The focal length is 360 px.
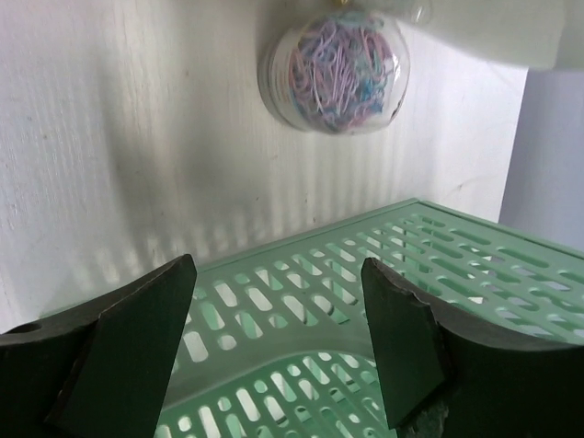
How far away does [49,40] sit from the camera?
148 millimetres

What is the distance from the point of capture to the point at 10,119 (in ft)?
0.489

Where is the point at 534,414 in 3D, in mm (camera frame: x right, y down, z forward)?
(34, 28, 50)

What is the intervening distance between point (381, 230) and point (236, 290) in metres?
0.105

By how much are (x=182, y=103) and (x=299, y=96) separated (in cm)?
5.9

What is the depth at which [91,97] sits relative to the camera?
0.527 feet

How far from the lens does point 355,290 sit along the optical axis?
0.609 feet

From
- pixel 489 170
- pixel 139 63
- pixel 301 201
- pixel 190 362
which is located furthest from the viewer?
pixel 489 170

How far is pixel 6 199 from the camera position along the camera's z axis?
156mm

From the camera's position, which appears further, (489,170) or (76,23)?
(489,170)

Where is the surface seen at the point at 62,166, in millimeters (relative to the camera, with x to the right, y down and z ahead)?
(-104, -24, 163)

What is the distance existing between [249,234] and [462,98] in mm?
195

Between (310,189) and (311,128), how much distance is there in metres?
0.053

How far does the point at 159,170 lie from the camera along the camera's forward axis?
18.4cm

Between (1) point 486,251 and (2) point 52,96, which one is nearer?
(2) point 52,96

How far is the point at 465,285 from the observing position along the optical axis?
0.177 m

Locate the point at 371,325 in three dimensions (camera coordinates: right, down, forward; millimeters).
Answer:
(30, 40, 134)

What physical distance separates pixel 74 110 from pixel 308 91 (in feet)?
0.344

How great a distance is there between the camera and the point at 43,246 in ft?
0.552

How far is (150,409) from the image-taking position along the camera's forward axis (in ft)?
0.347

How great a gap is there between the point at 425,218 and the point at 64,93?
0.216 metres

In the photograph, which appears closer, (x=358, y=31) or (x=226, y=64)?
(x=358, y=31)

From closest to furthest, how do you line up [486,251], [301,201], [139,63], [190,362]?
1. [190,362]
2. [139,63]
3. [486,251]
4. [301,201]
